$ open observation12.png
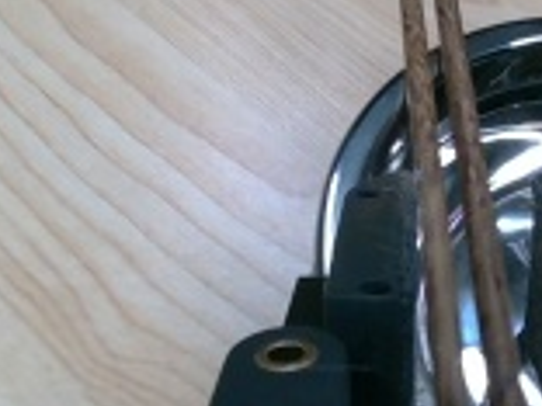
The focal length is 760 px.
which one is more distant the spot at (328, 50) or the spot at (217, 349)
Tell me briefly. Probably the spot at (328, 50).
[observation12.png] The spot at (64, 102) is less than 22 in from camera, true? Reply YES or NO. YES
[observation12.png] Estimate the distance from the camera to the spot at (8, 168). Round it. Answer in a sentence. That's 9 in.
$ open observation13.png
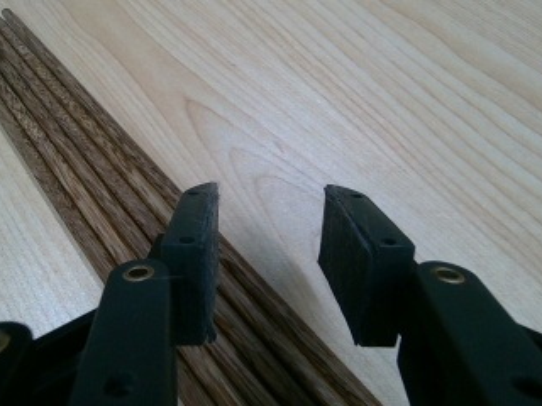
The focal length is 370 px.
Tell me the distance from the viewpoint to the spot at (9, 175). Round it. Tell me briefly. Maybe 5 in.
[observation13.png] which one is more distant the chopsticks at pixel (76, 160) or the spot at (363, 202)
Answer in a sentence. That's the chopsticks at pixel (76, 160).
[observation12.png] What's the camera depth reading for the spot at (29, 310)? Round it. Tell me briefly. 8 in, roughly.
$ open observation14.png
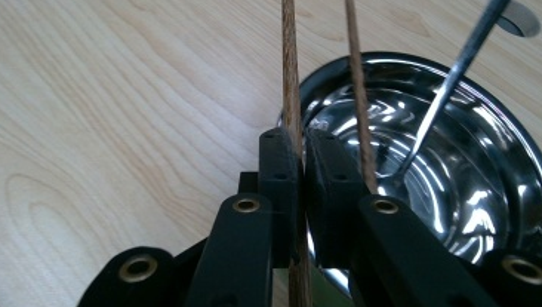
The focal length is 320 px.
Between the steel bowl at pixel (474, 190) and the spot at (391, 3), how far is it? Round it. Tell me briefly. 7 in or so.
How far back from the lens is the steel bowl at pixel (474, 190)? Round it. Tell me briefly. Estimated at 7 in.
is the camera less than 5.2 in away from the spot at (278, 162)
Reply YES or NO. YES
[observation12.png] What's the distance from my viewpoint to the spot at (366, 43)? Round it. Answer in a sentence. It's 10 in away.
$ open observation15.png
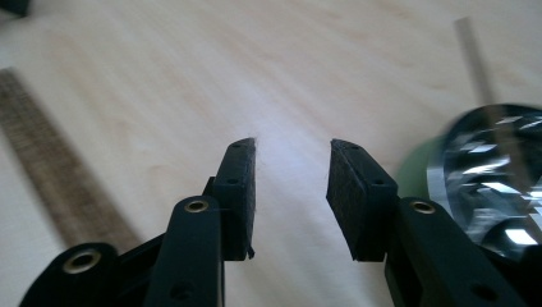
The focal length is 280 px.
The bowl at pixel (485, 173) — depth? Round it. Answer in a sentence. It's roughly 6 in from the lens.
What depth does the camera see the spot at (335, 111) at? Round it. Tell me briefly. 9 in or so.
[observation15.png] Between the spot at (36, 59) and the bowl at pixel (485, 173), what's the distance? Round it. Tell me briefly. Approximately 13 in.
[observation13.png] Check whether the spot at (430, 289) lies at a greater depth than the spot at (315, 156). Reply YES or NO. NO
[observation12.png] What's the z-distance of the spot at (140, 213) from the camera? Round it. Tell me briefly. Maybe 8 in.
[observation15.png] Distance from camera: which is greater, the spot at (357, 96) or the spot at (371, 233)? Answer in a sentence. My answer is the spot at (357, 96).
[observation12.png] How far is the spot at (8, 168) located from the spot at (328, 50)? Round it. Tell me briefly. Straight line: 4 in.
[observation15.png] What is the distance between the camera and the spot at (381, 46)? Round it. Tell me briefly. Maybe 10 in.
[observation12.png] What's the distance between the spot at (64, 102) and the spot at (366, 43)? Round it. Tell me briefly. Straight line: 4 in.
